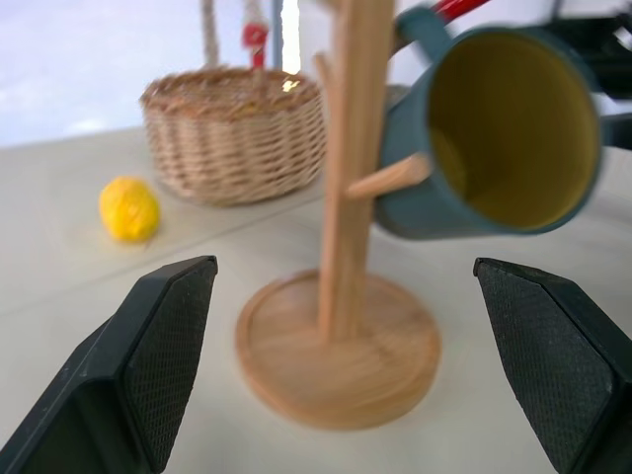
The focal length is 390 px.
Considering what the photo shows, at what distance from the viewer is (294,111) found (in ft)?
1.280

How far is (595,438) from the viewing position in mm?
62

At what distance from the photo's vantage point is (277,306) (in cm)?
26.0

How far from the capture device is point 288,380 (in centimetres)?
21.4

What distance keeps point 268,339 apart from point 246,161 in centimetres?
20.7

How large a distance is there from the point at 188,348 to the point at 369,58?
130 mm

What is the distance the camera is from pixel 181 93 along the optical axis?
1.473 ft

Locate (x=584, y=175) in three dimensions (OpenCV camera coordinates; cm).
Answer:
(10.6, -2.5, 15.3)

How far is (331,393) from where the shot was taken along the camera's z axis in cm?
20.8

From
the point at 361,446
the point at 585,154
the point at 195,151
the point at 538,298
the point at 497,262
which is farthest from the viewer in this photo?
the point at 195,151

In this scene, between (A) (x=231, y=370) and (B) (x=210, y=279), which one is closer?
(B) (x=210, y=279)

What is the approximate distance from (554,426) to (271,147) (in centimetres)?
35.5

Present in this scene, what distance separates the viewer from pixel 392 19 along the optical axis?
148 mm

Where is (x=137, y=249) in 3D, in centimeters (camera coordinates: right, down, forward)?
(-15.8, 1.0, 34.5)

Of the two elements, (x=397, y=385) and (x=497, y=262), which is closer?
(x=497, y=262)

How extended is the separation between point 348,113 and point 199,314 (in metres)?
0.112

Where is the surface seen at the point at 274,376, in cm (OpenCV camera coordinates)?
(-2.3, 7.7, 21.7)

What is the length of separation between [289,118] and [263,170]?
0.059 m

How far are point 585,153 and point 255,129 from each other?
0.936 feet

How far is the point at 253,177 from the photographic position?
0.395 metres

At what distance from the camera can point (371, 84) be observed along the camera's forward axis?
16.0cm

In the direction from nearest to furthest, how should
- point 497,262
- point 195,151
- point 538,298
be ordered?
point 538,298 < point 497,262 < point 195,151

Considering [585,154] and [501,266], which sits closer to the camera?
[501,266]
